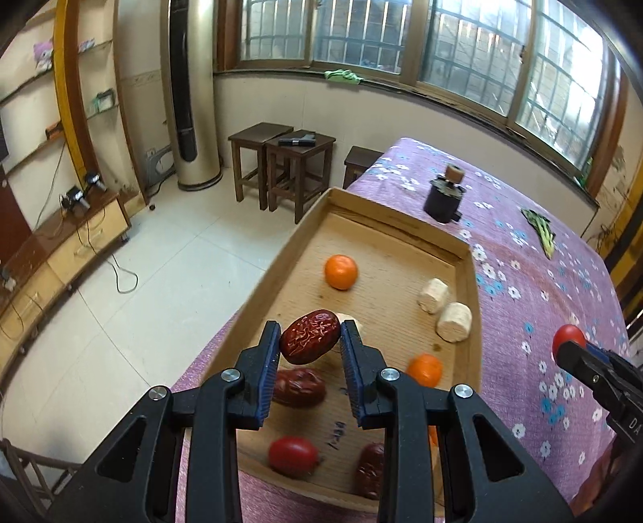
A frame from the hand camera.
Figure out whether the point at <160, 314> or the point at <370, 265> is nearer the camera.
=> the point at <370, 265>
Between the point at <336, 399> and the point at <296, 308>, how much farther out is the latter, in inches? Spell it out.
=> two inches
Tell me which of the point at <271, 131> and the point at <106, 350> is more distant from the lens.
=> the point at <271, 131>
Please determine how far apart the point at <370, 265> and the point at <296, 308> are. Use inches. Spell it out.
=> four inches
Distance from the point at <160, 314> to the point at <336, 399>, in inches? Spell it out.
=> forty-four inches
